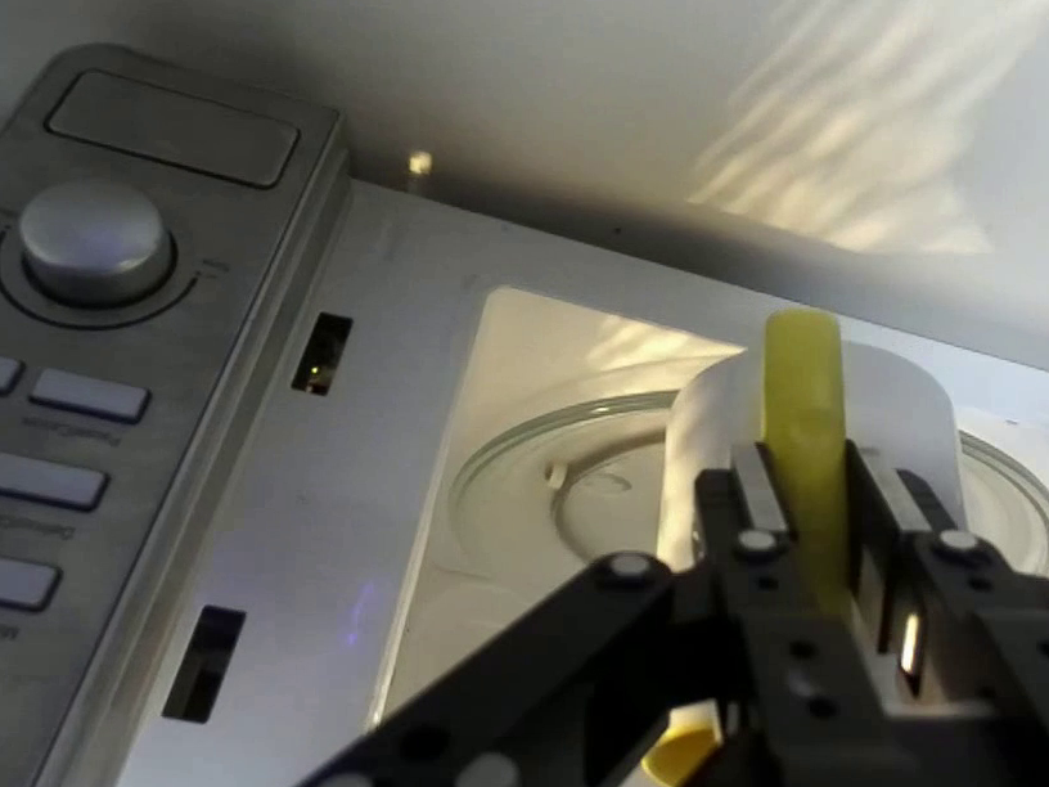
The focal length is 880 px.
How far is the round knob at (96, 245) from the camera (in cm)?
21.7
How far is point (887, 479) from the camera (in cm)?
15.3
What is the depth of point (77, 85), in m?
0.241
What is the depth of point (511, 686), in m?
0.097
